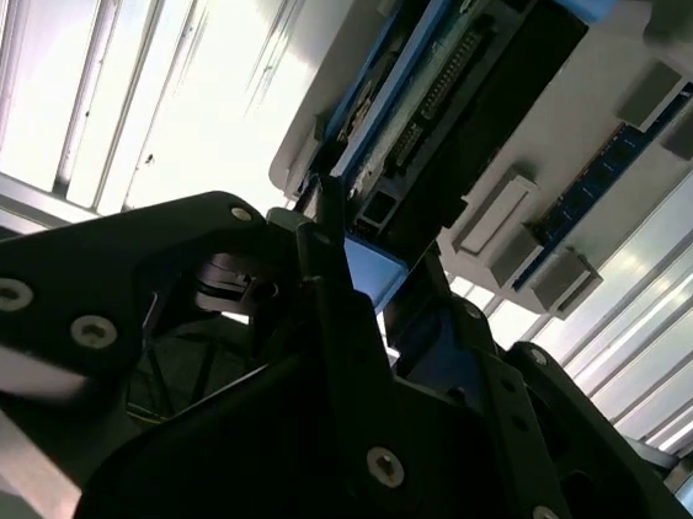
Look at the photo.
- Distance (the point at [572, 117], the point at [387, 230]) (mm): 189
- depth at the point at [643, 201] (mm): 291
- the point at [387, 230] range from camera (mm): 124
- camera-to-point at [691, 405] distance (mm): 389
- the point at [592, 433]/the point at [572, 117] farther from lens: point at [572, 117]
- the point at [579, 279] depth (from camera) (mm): 289
